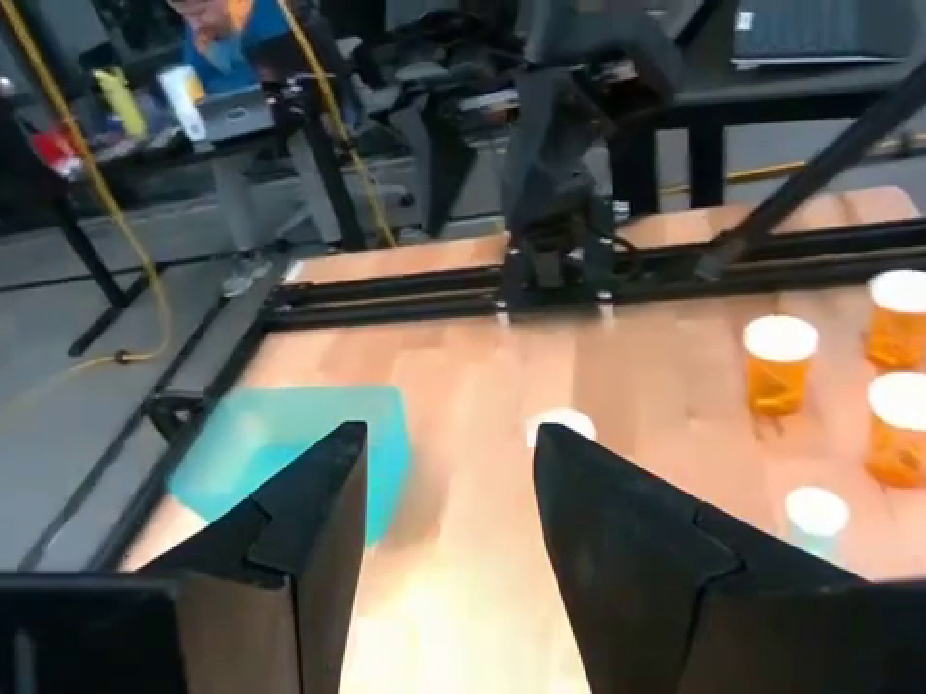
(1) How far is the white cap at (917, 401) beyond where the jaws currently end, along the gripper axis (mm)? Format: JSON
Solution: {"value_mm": 259}
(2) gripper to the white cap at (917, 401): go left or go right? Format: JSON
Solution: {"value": "right"}
